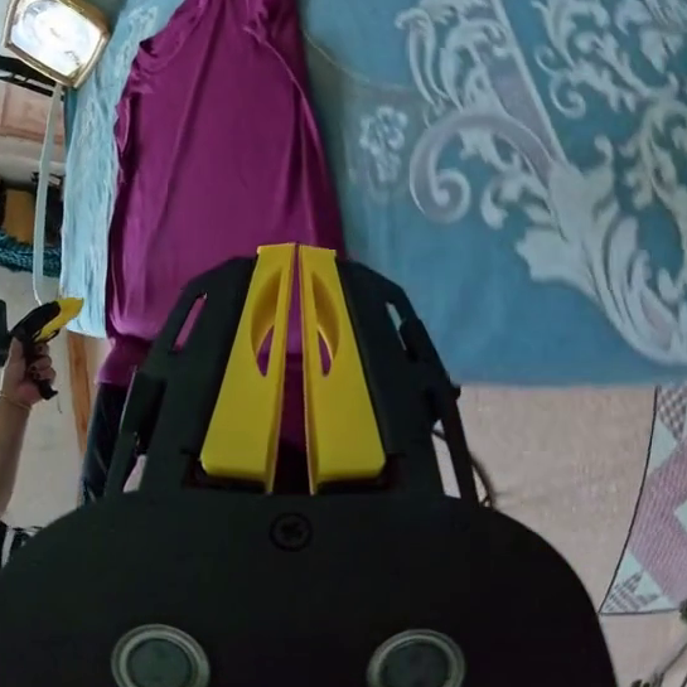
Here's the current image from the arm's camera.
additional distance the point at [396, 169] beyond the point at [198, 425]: 0.170 m
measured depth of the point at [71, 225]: 0.886 m
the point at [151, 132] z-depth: 0.478 m
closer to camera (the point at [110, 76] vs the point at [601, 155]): the point at [601, 155]
